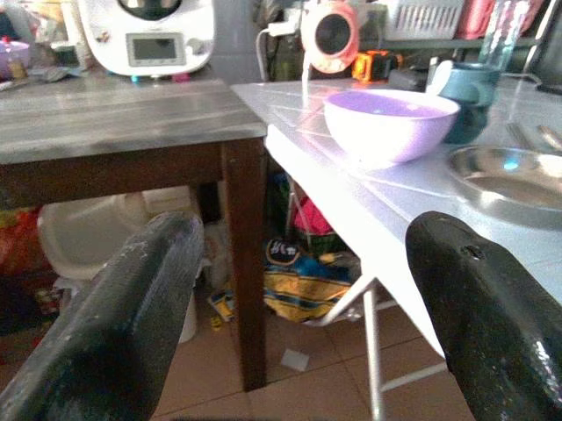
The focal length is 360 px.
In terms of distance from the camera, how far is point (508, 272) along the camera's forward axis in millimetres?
66

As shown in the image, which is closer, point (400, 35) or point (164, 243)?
point (164, 243)

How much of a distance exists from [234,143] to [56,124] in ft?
0.849

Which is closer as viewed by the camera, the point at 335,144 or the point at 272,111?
the point at 335,144

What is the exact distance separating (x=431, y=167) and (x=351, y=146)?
0.088 metres

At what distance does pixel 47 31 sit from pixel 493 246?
1107mm

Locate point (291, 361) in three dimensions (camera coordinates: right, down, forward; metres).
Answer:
(0.023, 0.413, 0.968)

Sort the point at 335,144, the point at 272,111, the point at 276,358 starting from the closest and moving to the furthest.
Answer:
the point at 335,144 → the point at 272,111 → the point at 276,358

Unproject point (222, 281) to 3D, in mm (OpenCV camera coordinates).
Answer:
(-172, 207, 1028)

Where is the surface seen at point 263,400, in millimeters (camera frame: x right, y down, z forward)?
(-46, 472, 879)

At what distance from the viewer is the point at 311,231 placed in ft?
3.347

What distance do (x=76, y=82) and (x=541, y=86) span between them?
40.15 inches

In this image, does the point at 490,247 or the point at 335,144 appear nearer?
the point at 490,247

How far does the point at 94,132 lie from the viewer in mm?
488

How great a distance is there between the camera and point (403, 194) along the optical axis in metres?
0.329

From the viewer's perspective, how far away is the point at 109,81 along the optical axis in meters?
0.789

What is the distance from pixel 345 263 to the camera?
2.980 feet

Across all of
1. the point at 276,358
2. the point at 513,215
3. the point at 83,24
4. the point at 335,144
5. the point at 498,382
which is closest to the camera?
the point at 498,382

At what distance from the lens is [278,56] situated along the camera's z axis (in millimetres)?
1009

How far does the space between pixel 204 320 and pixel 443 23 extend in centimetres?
104.2

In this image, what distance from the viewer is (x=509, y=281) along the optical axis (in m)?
0.064

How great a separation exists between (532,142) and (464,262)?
0.489 m

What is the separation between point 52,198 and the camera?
1.636 ft
